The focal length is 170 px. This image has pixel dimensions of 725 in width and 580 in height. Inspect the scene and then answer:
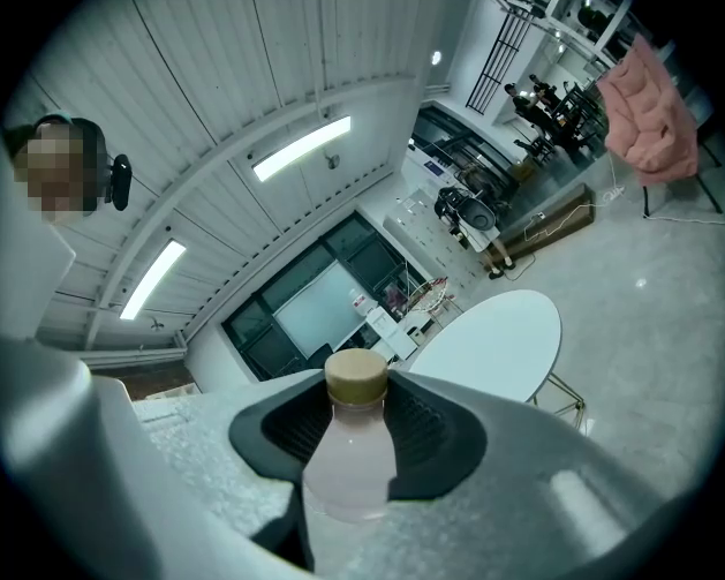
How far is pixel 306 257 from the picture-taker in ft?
11.124

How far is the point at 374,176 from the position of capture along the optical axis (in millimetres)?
3299

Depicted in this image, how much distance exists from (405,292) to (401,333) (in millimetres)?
1029

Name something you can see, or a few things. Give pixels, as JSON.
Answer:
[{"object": "bottle", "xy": [347, 456]}]

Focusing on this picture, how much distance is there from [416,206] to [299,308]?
2822mm

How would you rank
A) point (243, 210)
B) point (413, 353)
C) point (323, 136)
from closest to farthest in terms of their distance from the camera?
point (323, 136), point (243, 210), point (413, 353)

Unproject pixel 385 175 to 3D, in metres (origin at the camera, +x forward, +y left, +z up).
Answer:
(3.365, -0.508, 2.481)

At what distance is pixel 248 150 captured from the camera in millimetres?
1327

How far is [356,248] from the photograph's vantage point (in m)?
3.393

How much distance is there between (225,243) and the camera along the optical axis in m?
2.090

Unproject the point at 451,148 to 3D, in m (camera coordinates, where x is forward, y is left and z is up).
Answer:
(4.071, -2.722, 4.296)

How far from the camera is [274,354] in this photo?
301.4 centimetres

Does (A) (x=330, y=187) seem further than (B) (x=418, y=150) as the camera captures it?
No

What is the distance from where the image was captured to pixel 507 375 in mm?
295

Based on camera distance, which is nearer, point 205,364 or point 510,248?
point 510,248

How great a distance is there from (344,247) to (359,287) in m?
0.898

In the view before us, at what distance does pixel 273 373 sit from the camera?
9.716 ft

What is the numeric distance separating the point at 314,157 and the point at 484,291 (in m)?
3.061
